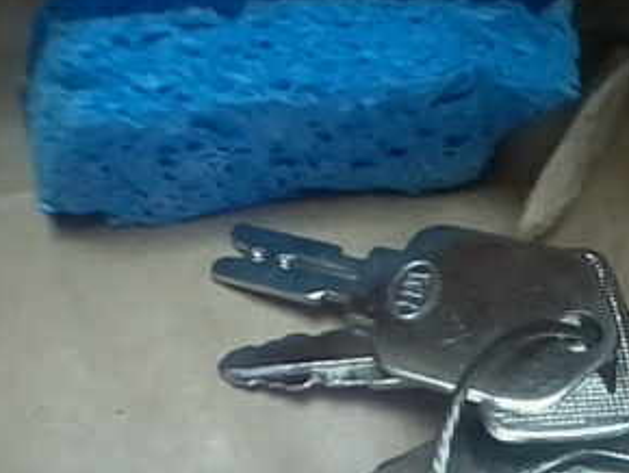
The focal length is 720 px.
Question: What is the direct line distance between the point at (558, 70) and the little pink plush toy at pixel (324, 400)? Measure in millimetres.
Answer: This image doesn't seem to have a little pink plush toy in it.

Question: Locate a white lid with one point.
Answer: This photo doesn't show any white lid.

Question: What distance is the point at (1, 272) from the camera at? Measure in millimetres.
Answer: I'd estimate 95 millimeters.

